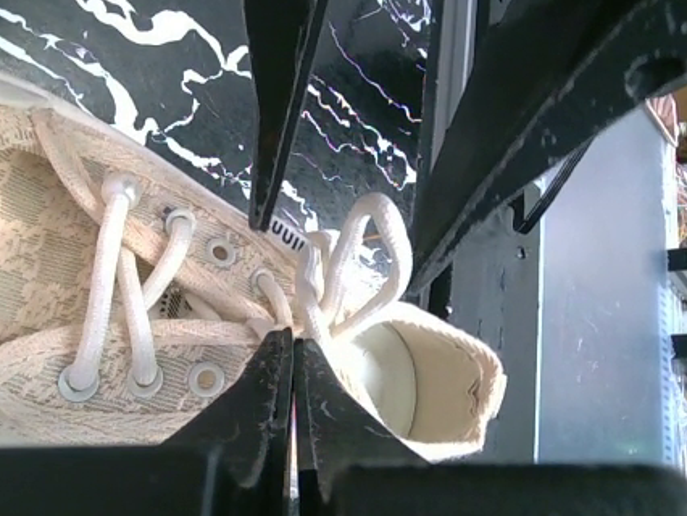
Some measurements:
What depth does the camera see the surface at (431,37) at?

0.402m

Find the depth of the surface at (644,210).

0.743m

If I'm looking through this camera, how far away is the surface at (221,282)?

0.165m

quick check: the surface at (7,139) or the surface at (439,310) closer to cam?

the surface at (7,139)

distance from camera to the surface at (292,105)?

0.124m

Determine whether the surface at (108,13) is positioned at a distance of less than 0.4m from the camera.

yes

